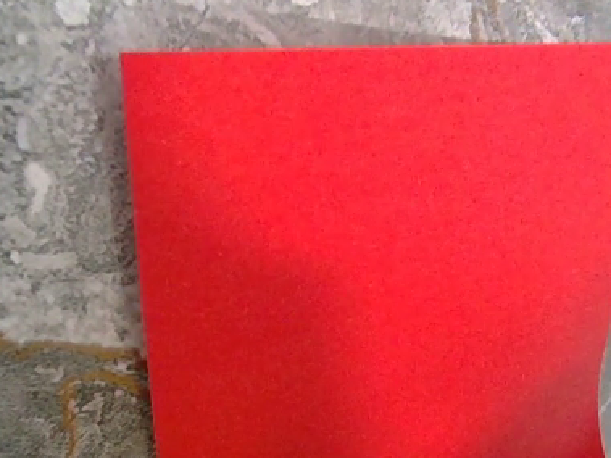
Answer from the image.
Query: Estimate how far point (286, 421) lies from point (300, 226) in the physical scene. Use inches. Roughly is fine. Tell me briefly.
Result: Around 1 in, point to point.
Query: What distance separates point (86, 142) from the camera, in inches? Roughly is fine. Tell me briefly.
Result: Somewhere near 3 in.
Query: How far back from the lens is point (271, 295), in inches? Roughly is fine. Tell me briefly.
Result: That's 3 in.
